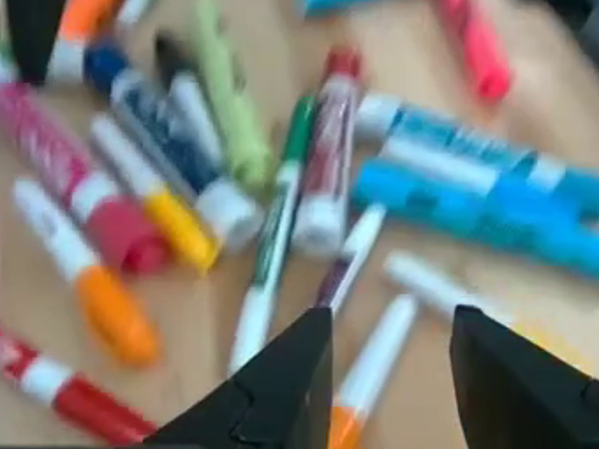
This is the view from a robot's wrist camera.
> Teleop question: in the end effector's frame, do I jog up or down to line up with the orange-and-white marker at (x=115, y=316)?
down
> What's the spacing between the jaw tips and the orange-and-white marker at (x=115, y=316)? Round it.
4 inches
